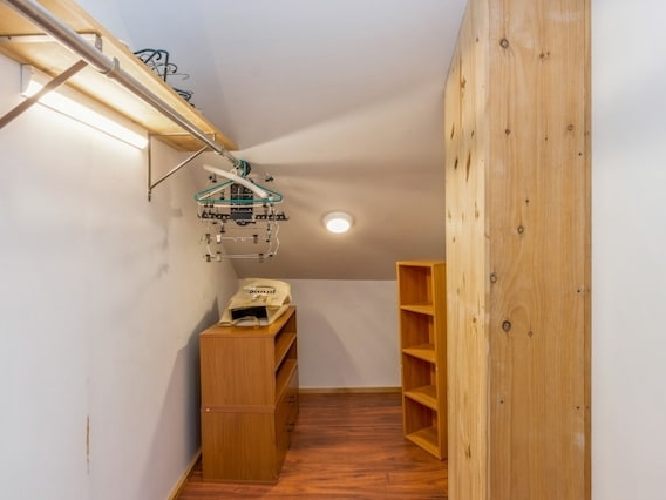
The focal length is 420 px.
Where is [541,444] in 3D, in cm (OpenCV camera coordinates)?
(52, 48, 107)

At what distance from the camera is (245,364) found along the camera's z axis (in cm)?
240

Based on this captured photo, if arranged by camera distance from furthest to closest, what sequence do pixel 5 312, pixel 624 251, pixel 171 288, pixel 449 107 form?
pixel 171 288
pixel 449 107
pixel 5 312
pixel 624 251

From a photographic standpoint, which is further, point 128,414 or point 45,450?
point 128,414

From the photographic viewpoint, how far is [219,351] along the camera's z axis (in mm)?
2402

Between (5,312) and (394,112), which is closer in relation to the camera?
(5,312)

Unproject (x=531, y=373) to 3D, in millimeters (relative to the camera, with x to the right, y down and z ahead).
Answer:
(495, 308, 1078)

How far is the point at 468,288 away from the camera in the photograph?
135cm

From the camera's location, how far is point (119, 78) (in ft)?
3.24

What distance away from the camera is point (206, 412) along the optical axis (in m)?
2.40

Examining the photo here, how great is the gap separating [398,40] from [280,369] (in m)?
2.25

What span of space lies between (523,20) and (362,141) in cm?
119

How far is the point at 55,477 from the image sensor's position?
4.15ft

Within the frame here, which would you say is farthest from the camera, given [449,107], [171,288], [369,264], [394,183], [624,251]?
[369,264]

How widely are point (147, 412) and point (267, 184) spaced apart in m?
1.44

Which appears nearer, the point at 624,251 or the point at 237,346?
the point at 624,251

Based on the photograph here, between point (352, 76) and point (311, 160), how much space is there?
669 millimetres

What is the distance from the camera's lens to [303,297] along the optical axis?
3903 millimetres

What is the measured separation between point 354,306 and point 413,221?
1.17 m

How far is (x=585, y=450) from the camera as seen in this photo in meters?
1.06

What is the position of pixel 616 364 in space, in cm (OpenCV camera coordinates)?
(61, 25, 94)

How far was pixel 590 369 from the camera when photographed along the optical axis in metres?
1.06

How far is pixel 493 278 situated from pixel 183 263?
1830mm
